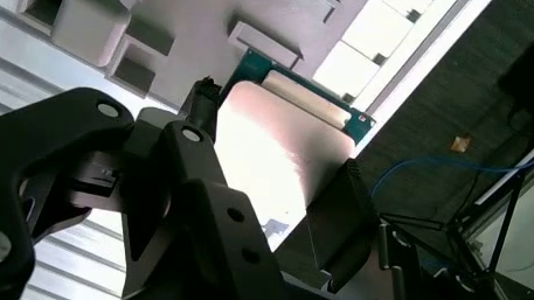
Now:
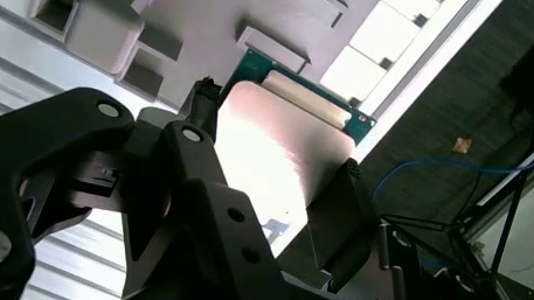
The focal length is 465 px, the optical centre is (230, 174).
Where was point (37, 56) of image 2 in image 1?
[29, 52]
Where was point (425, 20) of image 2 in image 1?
[418, 15]
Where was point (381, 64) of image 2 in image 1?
[374, 60]
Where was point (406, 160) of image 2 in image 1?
[404, 159]
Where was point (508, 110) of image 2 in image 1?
[507, 109]
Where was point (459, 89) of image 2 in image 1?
[457, 88]
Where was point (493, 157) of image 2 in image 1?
[491, 156]
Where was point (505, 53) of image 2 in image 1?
[503, 51]
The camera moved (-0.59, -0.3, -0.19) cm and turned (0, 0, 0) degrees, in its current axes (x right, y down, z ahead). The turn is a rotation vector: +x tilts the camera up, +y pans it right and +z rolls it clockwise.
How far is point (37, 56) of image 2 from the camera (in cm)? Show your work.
Same point in image 1: (29, 52)
Lens distortion: small
With the camera's turn undone = (29, 52) rotated by (0, 0, 0) degrees = (29, 52)
Parallax in x = 29 - 37 = -8 px, too small to triangulate
Estimated depth ≈ 36.0 cm
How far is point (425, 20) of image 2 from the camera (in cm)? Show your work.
Same point in image 1: (418, 15)
Lens distortion: small
With the camera's turn undone = (418, 15) rotated by (0, 0, 0) degrees = (418, 15)
Parallax in x = 418 - 425 = -7 px, too small to triangulate
Estimated depth ≈ 34.4 cm
